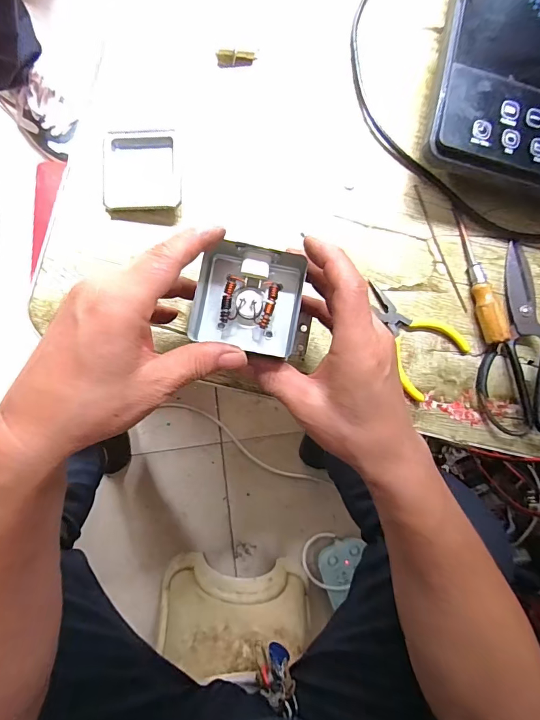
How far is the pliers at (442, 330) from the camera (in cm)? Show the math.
Edge pixels: (369, 281), (423, 402)
Real size across the line of sight ≈ 13.2 cm
Size in the image = √((423 − 369)² + (402 − 281)²) = 133 px
Focal length ≈ 390 px
Distance from the camera = focal length × real size ÷ size in the image = 390 × 13.2 ÷ 133 = 38.7 cm
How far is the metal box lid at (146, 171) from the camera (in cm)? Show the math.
Edge pixels: (141, 130), (141, 210)
Real size across the line of sight ≈ 7.3 cm
Size in the image = 210 − 130 = 80 px
Distance from the camera = focal length × real size ÷ size in the image = 390 × 7.3 ÷ 80 = 35.6 cm
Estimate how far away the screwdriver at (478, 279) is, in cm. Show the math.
Edge pixels: (454, 210), (499, 344)
Real size across the line of sight ≈ 14.3 cm
Size in the image = √((499 − 454)² + (344 − 210)²) = 141 px
Distance from the camera = focal length × real size ÷ size in the image = 390 × 14.3 ÷ 141 = 39.6 cm
